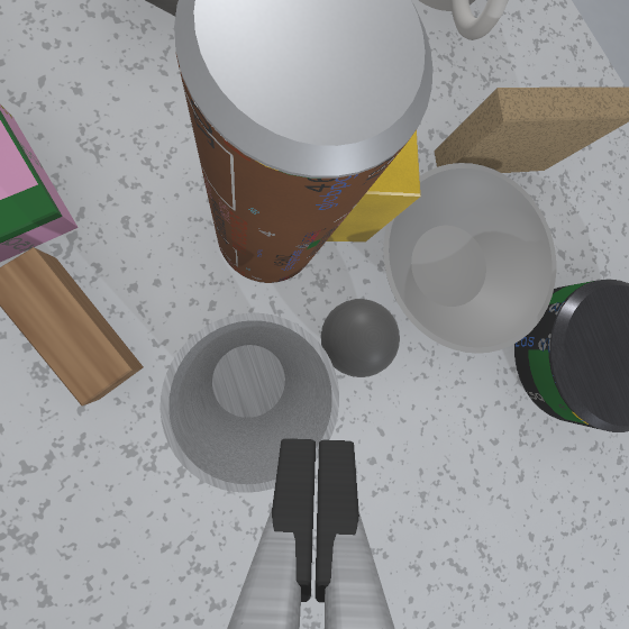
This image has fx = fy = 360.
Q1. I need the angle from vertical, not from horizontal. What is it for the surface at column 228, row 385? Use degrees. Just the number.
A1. 90

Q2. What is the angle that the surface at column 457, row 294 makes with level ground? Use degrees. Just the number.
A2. 0

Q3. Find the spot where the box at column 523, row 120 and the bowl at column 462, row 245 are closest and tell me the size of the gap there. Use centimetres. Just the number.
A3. 0.4

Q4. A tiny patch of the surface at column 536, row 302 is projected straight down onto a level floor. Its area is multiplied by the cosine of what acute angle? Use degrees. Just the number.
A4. 59

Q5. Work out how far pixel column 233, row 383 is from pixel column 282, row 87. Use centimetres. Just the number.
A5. 14.6

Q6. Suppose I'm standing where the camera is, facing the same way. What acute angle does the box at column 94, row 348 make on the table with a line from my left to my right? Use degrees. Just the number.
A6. 52

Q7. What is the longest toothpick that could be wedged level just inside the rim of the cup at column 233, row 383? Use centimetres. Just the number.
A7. 5.4

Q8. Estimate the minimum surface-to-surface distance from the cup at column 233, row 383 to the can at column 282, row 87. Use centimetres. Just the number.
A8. 2.3

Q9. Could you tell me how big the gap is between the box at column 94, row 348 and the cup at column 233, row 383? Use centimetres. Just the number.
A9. 2.9

